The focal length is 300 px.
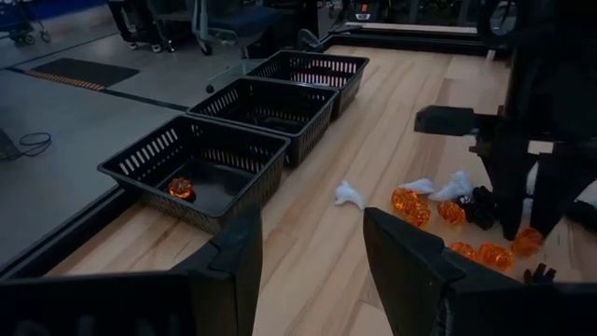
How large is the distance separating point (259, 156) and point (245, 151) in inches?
0.73

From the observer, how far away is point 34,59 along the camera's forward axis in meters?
3.620

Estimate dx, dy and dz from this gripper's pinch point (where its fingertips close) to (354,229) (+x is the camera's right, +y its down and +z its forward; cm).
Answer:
(3.7, 3.2, 15.5)

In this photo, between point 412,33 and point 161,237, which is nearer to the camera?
point 161,237

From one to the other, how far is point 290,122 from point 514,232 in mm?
282

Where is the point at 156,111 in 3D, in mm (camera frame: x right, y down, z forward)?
(-1127, -462, 2345)

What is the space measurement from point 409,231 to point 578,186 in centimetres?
19.8

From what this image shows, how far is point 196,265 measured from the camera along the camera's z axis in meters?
0.063

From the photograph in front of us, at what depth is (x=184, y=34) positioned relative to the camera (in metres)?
3.673

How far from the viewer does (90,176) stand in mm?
1746

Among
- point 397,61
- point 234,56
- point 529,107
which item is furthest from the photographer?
point 234,56

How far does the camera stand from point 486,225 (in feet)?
0.814

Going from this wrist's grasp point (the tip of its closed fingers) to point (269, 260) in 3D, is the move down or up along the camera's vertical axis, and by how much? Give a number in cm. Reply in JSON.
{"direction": "down", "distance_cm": 5.5}

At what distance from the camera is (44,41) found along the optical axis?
3.985m

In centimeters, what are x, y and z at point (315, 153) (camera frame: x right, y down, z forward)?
(1.8, -2.0, 35.5)

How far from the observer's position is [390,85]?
477 millimetres

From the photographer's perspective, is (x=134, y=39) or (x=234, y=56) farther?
(x=134, y=39)

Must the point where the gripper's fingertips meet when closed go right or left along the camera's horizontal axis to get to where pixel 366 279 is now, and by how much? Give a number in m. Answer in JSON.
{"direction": "right", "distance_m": 0.039}

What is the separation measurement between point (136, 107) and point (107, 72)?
1.118m

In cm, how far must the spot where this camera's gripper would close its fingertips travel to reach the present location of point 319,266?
14.1

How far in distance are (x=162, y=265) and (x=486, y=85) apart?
48.9 centimetres

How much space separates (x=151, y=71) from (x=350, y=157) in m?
3.333

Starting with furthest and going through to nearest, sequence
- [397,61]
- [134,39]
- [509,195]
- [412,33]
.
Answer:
[134,39]
[412,33]
[397,61]
[509,195]

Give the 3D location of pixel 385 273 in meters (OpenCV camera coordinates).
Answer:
(0.025, 0.030, 0.089)

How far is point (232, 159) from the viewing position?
34.4 cm

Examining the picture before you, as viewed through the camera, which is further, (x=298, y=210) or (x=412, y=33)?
(x=412, y=33)

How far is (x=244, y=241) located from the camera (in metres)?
0.075
